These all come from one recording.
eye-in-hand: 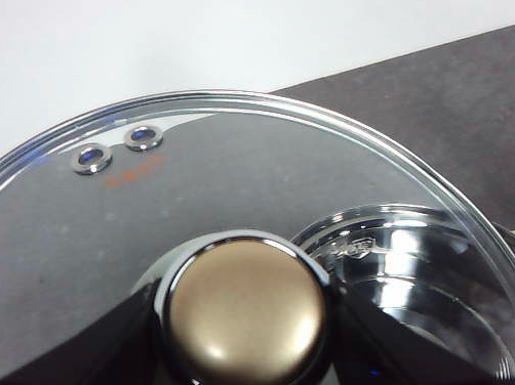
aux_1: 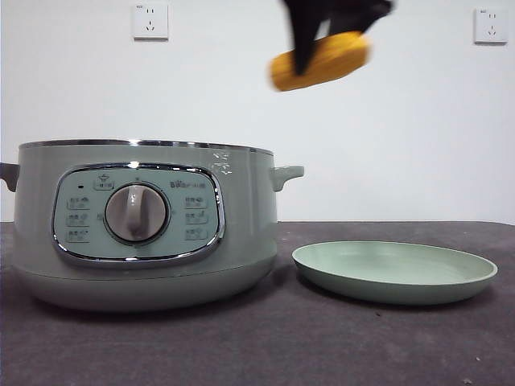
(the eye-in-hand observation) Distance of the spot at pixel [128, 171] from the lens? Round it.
approx. 19 cm
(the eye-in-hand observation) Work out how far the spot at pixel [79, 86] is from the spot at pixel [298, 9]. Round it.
approx. 38 cm
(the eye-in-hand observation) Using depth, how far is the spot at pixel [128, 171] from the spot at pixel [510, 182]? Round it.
approx. 59 cm
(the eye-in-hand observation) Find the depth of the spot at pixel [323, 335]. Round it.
approx. 11 cm
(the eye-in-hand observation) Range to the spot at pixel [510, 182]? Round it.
approx. 64 cm
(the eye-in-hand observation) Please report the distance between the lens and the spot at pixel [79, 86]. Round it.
approx. 76 cm
